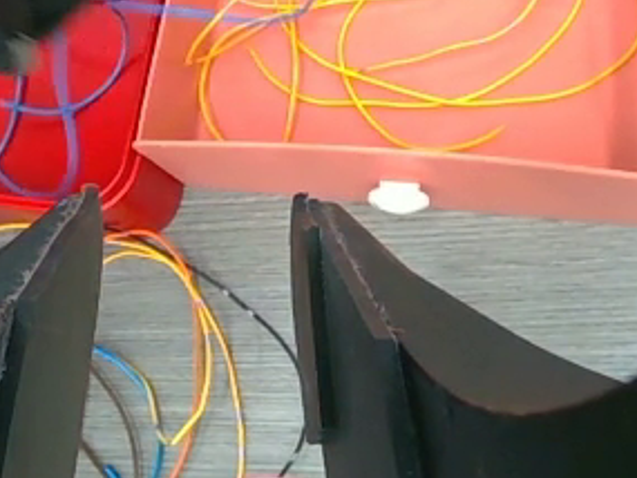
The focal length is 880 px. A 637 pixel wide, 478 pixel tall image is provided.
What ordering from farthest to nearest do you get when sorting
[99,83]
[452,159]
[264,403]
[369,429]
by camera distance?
[99,83]
[264,403]
[452,159]
[369,429]

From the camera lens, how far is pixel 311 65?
14.49 inches

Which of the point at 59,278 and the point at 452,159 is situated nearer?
the point at 59,278

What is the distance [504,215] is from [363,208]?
0.175ft

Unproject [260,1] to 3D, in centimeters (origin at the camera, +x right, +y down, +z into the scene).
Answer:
(-2.5, -10.5, 37.6)

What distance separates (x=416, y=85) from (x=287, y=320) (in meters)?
0.108

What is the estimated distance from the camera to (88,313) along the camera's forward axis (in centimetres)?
13.4

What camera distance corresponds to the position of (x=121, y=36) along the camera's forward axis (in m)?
0.386

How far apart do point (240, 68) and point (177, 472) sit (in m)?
0.166

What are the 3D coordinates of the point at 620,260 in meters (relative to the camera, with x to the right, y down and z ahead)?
(0.108, 0.006, 0.335)

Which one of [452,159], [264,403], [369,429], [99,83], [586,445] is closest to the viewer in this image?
[586,445]

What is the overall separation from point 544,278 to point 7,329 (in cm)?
27.5

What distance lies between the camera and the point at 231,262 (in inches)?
14.11

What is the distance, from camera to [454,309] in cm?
10.0

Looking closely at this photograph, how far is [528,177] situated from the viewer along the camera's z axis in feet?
0.945

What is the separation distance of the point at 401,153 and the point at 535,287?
3.42 inches

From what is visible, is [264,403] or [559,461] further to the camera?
[264,403]

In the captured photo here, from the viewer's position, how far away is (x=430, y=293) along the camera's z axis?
0.104 metres

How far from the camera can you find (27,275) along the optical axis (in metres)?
0.103

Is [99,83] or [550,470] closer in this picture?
[550,470]

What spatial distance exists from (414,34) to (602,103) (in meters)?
0.078

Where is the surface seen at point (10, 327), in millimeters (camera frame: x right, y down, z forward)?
(-32, 9, 89)

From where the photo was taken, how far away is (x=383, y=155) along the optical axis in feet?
0.945
